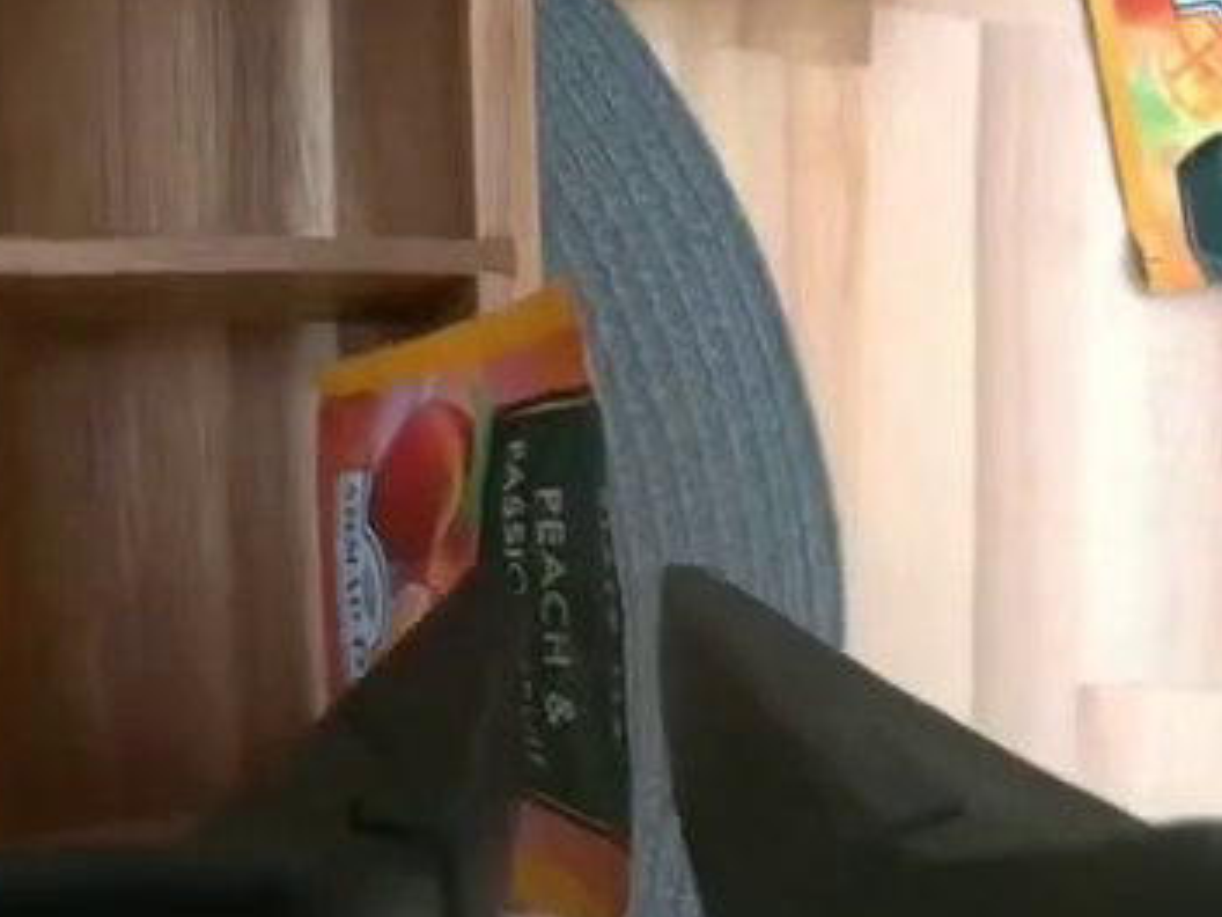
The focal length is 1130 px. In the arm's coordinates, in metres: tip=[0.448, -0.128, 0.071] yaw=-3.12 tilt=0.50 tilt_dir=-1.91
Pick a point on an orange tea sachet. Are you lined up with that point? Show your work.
Orange tea sachet: at (473, 571)
Going straight down, the gripper lands at: (602, 611)
Error right in the picture ≈ -0.014 m
Error up in the picture ≈ 0.003 m
Picture right, in the arm's axes = (cos(yaw), sin(yaw)) = (cos(-3.12), sin(-3.12)) = (-1.000, -0.022)
Picture up, in the arm's axes = (-sin(yaw), cos(yaw)) = (0.022, -1.000)
Move = error right * picture right + error up * picture up = -0.014 * (-1.000, -0.022) + 0.003 * (0.022, -1.000) = (0.014, -0.003) m
Target = tip + move = (0.448, -0.128) + (0.014, -0.003) = (0.462, -0.131) m
Length of the move = sqrt(0.014^2 + (-0.003)^2) = 0.014 m
Lined up (within 0.02 m)? 0.014 < 0.02, so yes
